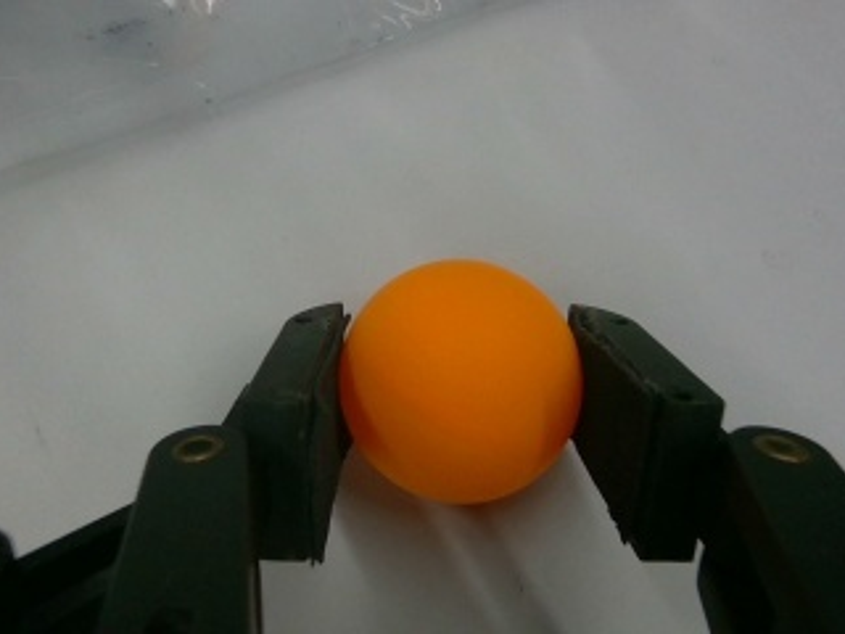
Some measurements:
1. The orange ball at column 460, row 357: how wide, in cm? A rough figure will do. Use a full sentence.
The orange ball at column 460, row 357 is roughly 3 centimeters across.
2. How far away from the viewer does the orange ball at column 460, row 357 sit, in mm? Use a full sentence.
The estimated depth of the orange ball at column 460, row 357 from the camera is 70 millimeters.
